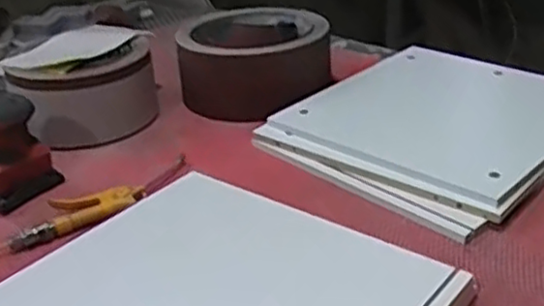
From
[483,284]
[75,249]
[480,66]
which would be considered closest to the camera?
[483,284]

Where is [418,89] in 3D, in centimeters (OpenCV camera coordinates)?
(27.1, -11.7, 128.3)

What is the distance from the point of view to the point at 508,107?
1.391m

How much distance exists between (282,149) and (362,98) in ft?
0.683

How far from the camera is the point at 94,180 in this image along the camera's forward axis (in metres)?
1.077

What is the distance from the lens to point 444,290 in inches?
26.43

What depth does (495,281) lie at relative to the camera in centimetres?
72.9

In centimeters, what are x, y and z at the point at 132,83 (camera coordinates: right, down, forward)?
(-23.0, -11.4, 115.9)

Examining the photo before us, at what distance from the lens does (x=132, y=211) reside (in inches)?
33.85

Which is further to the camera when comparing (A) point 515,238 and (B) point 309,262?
(B) point 309,262

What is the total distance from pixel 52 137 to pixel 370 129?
1.769ft

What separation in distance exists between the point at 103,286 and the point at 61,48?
50.2 centimetres

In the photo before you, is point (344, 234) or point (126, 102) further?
point (126, 102)

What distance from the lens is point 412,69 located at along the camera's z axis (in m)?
1.264

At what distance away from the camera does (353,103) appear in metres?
1.185

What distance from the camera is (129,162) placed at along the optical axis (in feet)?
3.627

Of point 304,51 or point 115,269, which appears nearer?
point 115,269

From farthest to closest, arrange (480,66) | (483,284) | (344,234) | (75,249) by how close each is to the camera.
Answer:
(480,66) → (344,234) → (75,249) → (483,284)

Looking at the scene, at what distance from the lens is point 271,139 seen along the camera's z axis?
105.8 centimetres

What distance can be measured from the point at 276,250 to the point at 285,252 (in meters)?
0.013

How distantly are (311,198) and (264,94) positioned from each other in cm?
21.3

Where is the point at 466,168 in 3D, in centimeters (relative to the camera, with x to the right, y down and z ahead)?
(39.3, 3.2, 140.4)

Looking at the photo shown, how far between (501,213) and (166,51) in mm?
714
